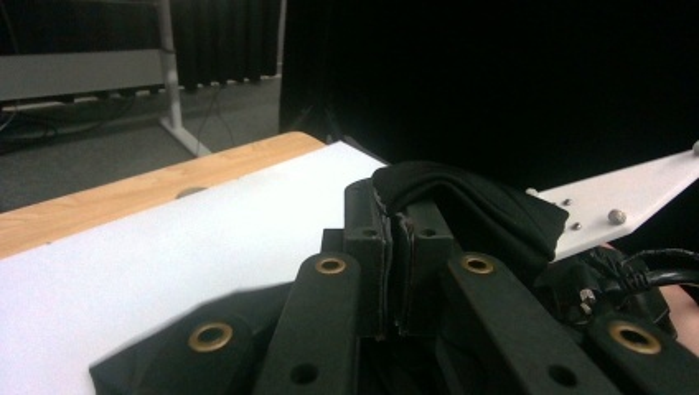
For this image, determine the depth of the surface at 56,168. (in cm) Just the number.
137
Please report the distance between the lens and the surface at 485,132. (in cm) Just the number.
90
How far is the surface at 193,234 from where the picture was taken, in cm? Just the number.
36
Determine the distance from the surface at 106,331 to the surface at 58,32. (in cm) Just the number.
184
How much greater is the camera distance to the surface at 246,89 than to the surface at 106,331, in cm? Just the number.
208
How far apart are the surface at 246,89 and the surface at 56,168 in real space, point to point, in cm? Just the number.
123
